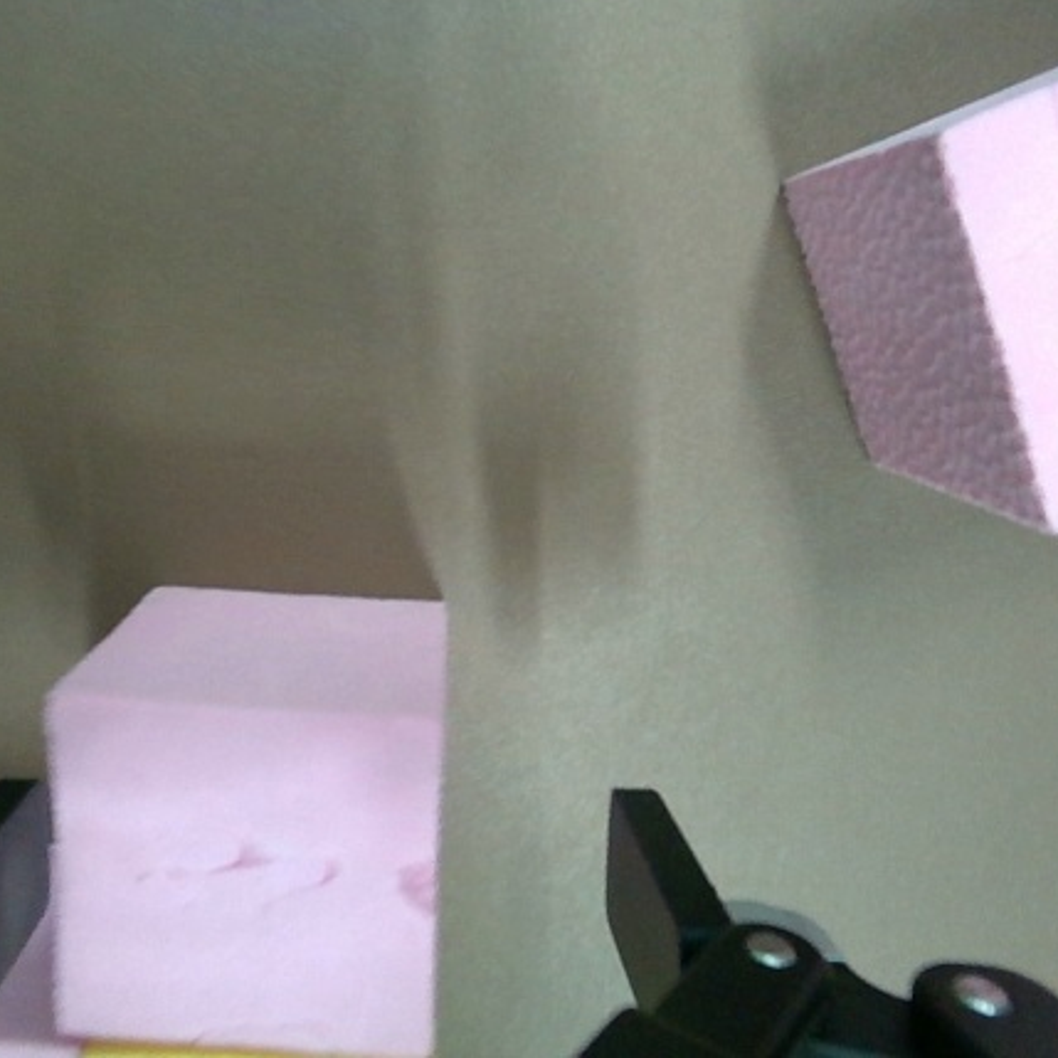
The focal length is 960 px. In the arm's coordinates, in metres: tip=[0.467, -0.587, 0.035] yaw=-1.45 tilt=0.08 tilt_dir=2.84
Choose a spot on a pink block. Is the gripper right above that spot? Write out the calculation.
Pink block: pixel (987, 250)
Where the gripper would land: (330, 838)
Gap right in the image ~ 0.095 m
Gap up in the image ~ 0.095 m
Image right, in the arm's axes = (cos(yaw), sin(yaw)) = (cos(-1.45), sin(-1.45)) = (0.121, -0.993)
Image up, in the arm's axes = (-sin(yaw), cos(yaw)) = (0.993, 0.121)
Move = gap right * image right + gap up * image up = 0.095 * (0.121, -0.993) + 0.095 * (0.993, 0.121) = (0.106, -0.083) m
Target = tip + move = (0.467, -0.587) + (0.106, -0.083) = (0.573, -0.670) m
Distance to move = sqrt(0.106**2 + (-0.083)**2) = 0.135 m
Lined up (within 0.02 m)? 0.135 >= 0.02, so no
